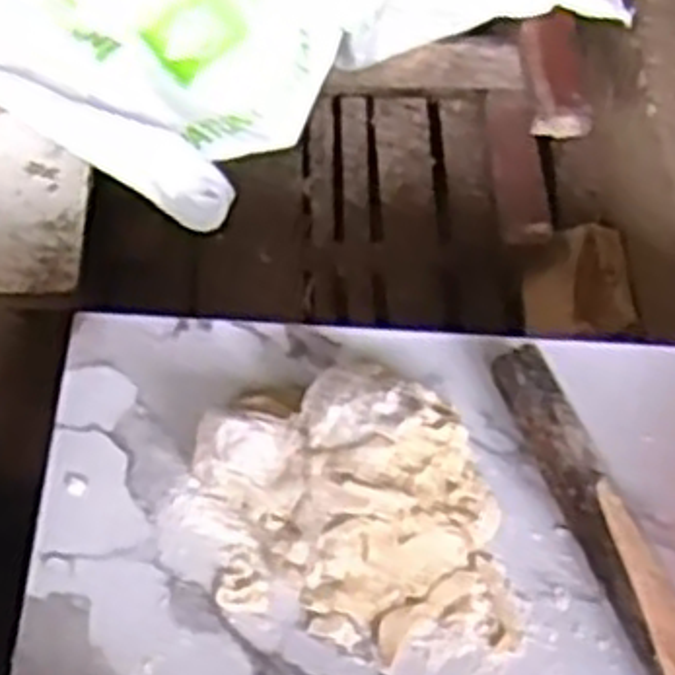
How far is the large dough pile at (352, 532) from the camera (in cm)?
71.0
